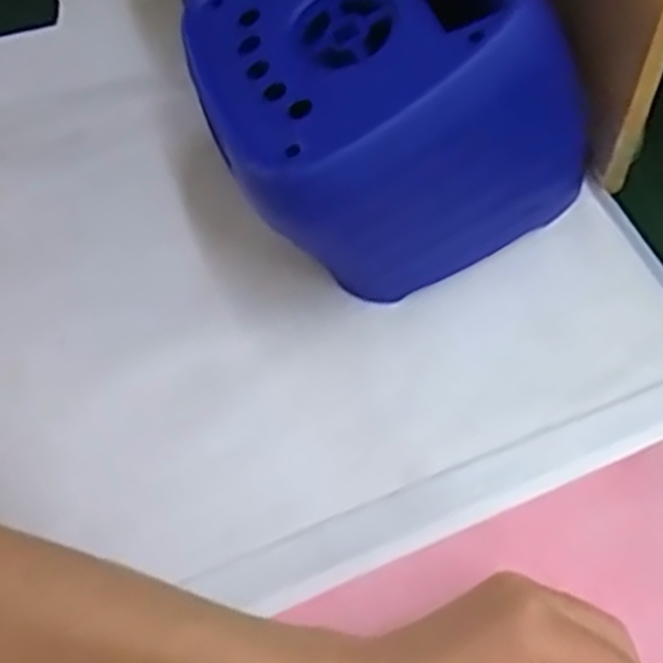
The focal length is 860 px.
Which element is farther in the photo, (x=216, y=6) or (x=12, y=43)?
(x=12, y=43)

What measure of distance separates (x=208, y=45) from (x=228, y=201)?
0.358 feet

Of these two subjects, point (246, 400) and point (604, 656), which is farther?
point (246, 400)

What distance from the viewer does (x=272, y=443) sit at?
0.44 m

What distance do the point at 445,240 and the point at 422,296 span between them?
0.132ft

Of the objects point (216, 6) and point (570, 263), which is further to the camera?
point (570, 263)

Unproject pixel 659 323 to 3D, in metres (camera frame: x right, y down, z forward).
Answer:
(0.183, -0.005, 0.473)

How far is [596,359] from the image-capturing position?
1.513ft

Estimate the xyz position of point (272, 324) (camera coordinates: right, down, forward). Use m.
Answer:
(-0.032, -0.005, 0.478)

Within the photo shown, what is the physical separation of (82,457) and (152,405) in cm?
4.2

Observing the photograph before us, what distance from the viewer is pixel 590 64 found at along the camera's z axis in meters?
0.47

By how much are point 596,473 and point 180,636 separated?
0.703 ft

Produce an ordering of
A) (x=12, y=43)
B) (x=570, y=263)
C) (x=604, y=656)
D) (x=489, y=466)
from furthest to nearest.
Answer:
(x=12, y=43) > (x=570, y=263) > (x=489, y=466) > (x=604, y=656)

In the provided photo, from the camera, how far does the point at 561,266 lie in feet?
1.60

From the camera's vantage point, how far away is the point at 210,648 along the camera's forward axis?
0.34 meters

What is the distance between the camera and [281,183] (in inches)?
15.10

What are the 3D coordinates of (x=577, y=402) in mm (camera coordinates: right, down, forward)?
(129, 36, 449)

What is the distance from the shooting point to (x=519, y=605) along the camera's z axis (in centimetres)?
33.0

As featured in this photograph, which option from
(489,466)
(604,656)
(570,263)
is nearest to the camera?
(604,656)

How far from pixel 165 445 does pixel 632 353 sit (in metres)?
0.25

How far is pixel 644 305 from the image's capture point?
0.48 m

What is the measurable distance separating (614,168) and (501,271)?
0.313ft

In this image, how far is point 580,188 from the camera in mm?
513
